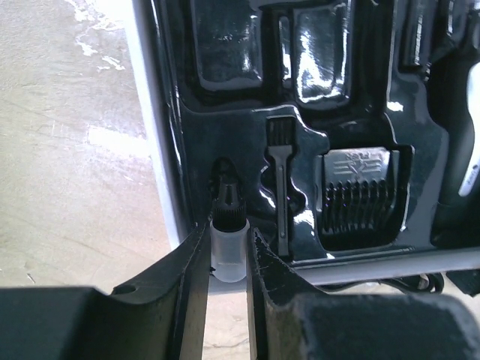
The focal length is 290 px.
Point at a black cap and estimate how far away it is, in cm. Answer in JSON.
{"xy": [229, 206], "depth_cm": 13.6}
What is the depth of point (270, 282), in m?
0.078
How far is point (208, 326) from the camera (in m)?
0.262
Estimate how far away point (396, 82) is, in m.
0.141
